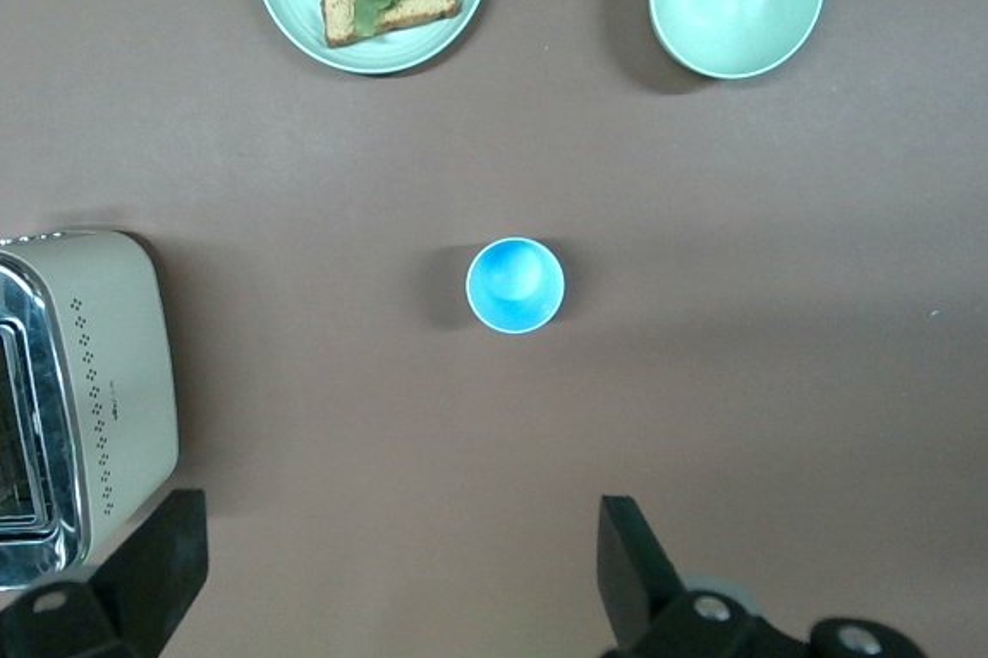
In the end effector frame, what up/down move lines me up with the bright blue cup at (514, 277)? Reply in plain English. Approximately 27mm up.
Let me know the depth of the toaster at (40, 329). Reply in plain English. Around 451mm.
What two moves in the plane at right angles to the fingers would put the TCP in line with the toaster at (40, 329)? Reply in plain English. It needs 266mm left and 4mm up.
